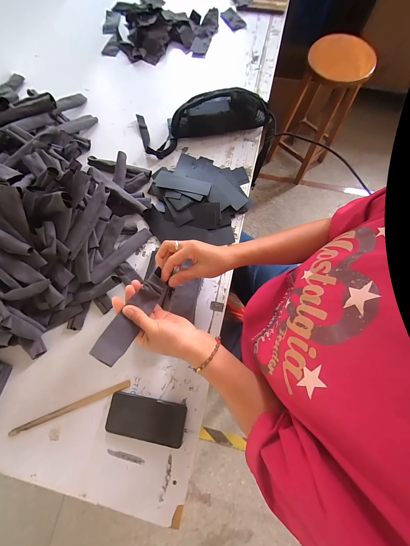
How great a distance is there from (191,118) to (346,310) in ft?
2.212

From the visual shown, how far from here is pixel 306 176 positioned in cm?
152.1

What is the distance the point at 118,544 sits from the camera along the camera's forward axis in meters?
1.042

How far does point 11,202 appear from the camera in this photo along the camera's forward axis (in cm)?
42.9

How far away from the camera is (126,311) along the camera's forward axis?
35.2cm

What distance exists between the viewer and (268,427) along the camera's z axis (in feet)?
1.016

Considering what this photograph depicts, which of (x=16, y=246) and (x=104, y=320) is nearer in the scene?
(x=16, y=246)

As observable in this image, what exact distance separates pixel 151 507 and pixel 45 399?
1.028 feet

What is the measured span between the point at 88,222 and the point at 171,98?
0.703 meters

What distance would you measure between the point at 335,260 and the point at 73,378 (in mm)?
579

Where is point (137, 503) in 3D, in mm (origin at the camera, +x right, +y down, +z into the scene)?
(-133, 456, 441)

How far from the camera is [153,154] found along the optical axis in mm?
674

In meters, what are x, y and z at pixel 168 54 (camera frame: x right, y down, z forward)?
(-0.129, -0.777, 0.793)

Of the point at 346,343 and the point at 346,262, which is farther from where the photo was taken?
the point at 346,262

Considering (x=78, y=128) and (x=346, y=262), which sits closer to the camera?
(x=346, y=262)

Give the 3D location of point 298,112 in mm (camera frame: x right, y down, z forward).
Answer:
(545, -940, 1301)

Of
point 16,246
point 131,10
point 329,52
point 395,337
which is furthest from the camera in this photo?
point 329,52

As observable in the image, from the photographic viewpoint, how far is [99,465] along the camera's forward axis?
45.9 cm

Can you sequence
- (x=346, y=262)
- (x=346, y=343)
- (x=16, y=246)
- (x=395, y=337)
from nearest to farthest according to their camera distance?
1. (x=395, y=337)
2. (x=346, y=343)
3. (x=346, y=262)
4. (x=16, y=246)

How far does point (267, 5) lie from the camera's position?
851mm

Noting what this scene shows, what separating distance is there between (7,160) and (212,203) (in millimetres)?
488

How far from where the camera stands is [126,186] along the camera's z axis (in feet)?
2.069

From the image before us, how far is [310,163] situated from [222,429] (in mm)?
1647
